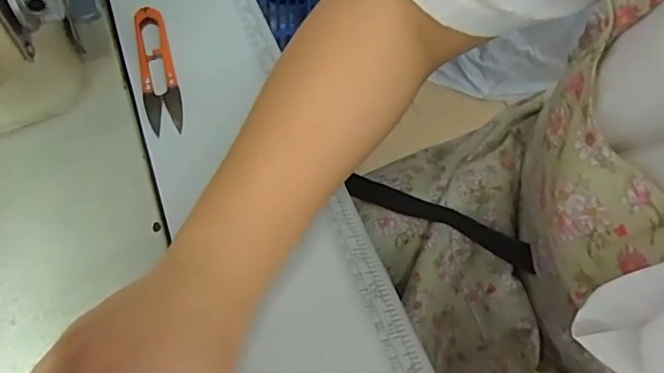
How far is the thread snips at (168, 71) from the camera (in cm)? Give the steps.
Edge pixels: (139, 9), (159, 134)
True size ~ 9.6 cm
Size in the image = sqrt((159 - 139)**2 + (134 - 9)**2) = 127 px
Focal length ~ 520 px
Depth = focal length * true size / size in the image = 520 * 9.6 / 127 = 39.3 cm
